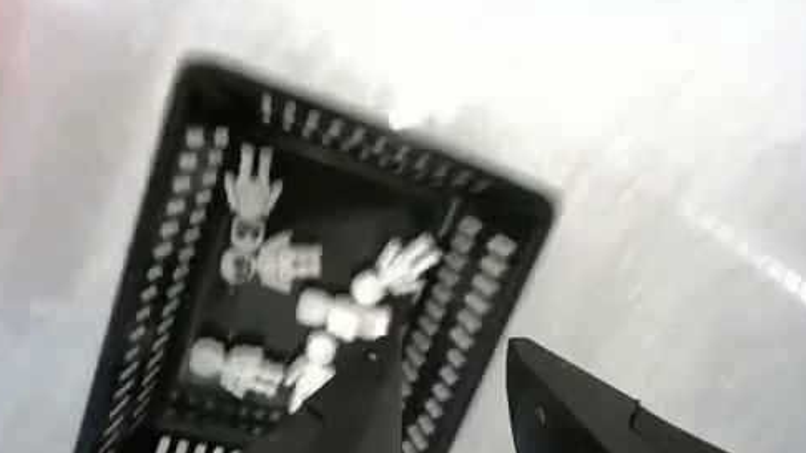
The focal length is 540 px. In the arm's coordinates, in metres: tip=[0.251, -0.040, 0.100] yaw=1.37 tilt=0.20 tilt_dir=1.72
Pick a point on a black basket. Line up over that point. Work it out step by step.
Black basket: pixel (378, 188)
Spot straight below the gripper: (386, 247)
Gap right in the image ≈ -0.001 m
Gap up in the image ≈ 0.022 m
Image right, in the arm's axes = (cos(yaw), sin(yaw)) = (cos(1.37), sin(1.37)) = (0.199, 0.980)
Image up, in the arm's axes = (-sin(yaw), cos(yaw)) = (-0.980, 0.199)
Move = gap right × image right + gap up × image up = -0.001 × (0.199, 0.980) + 0.022 × (-0.980, 0.199) = (-0.022, 0.003) m
Goal = tip + move = (0.251, -0.040) + (-0.022, 0.003) = (0.229, -0.037) m
Distance to move = √((-0.022)² + 0.003²) = 0.022 m
Lined up before moving (within 0.02 m)? 0.022 ≥ 0.02, so no
